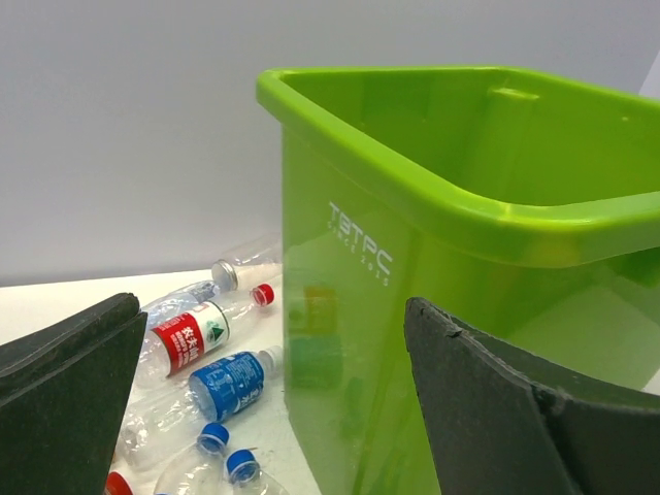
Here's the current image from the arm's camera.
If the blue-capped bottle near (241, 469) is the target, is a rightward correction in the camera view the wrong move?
Yes
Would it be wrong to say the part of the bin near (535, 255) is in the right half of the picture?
No
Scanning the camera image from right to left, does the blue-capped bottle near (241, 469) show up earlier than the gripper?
No
